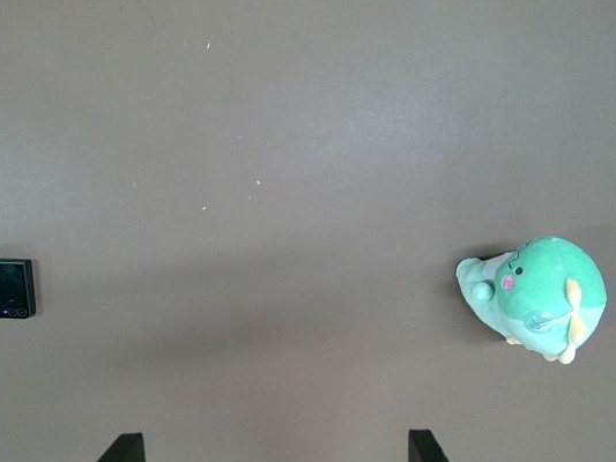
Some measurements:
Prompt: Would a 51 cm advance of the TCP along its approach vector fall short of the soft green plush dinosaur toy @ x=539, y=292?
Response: no

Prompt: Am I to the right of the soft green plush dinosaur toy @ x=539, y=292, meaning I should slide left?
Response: no

